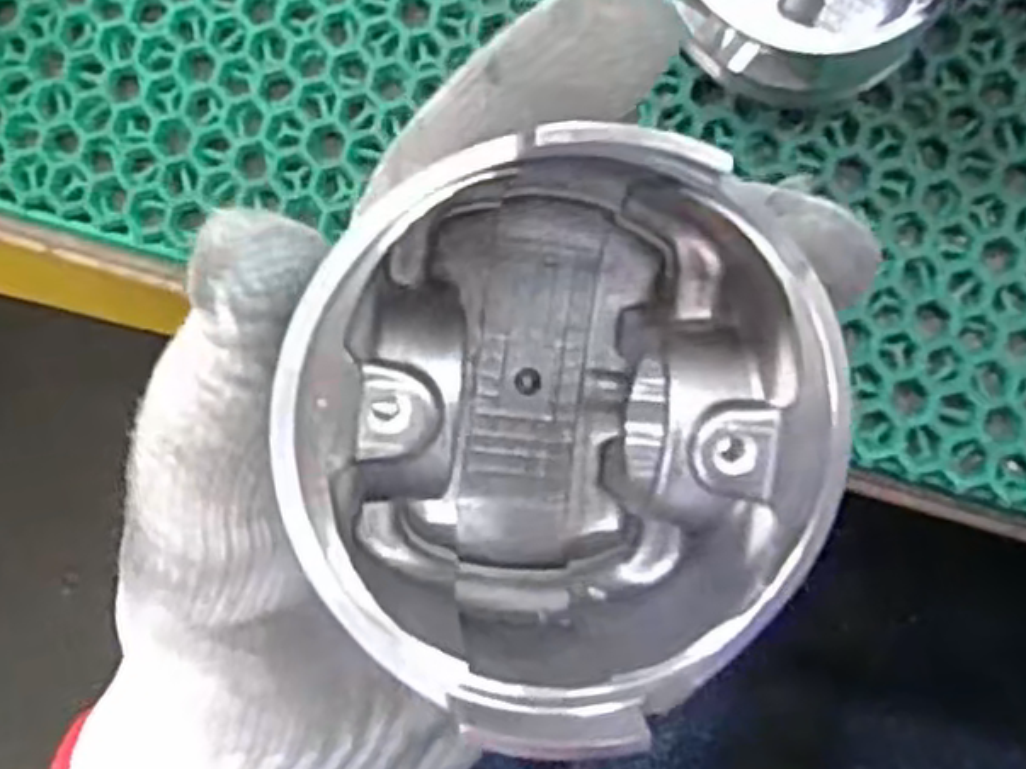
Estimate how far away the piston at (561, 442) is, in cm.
15.3
